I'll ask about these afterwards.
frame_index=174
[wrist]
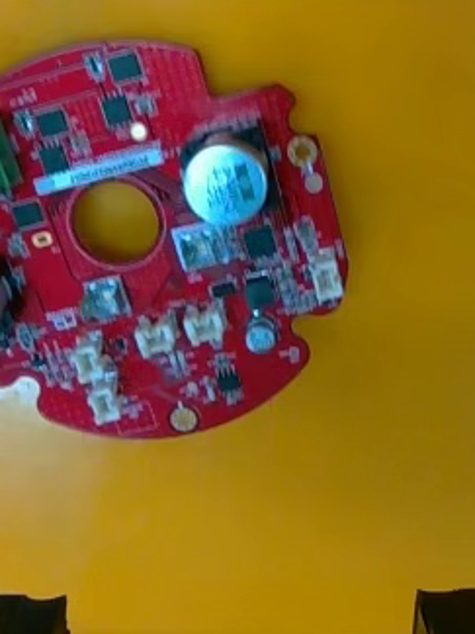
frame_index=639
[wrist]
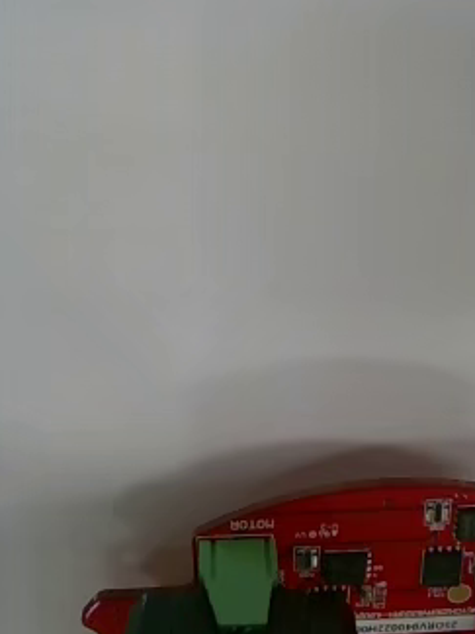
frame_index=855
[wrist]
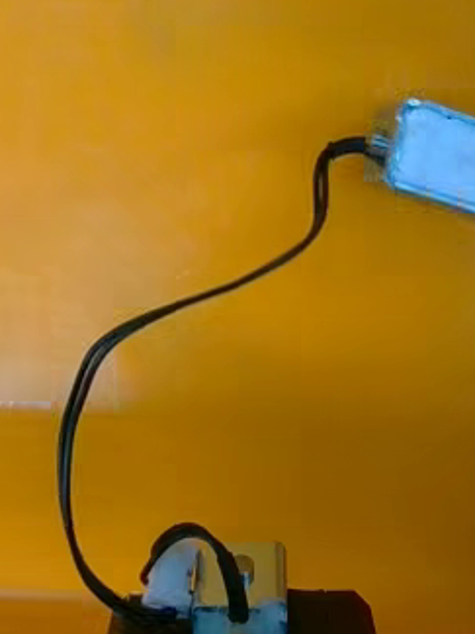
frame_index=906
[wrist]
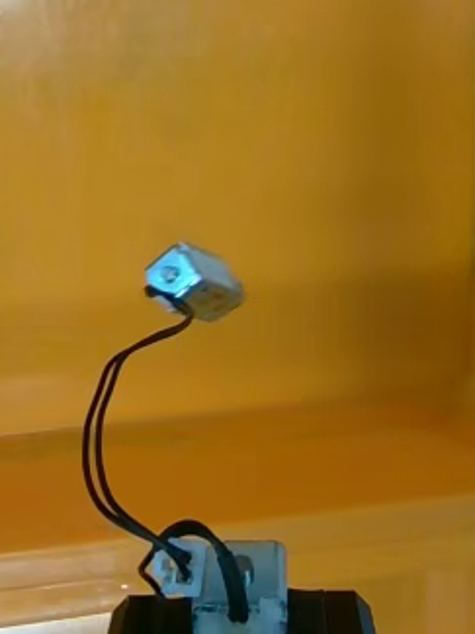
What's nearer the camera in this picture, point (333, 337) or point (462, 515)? Point (462, 515) is closest.
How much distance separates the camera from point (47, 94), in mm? Roughly 263 mm from the viewpoint.
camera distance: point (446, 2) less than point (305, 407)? Yes
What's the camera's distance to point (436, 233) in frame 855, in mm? Roughly 113 mm from the viewpoint.
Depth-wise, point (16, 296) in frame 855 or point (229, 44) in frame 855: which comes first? Point (229, 44) in frame 855 is the nearer one.
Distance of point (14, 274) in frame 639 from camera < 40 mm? No
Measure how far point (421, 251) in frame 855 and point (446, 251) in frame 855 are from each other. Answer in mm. ~4 mm
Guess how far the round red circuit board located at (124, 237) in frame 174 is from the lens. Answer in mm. I'd estimate 168 mm.
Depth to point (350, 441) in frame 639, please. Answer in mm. Around 116 mm.
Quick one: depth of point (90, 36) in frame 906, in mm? 256 mm or so.
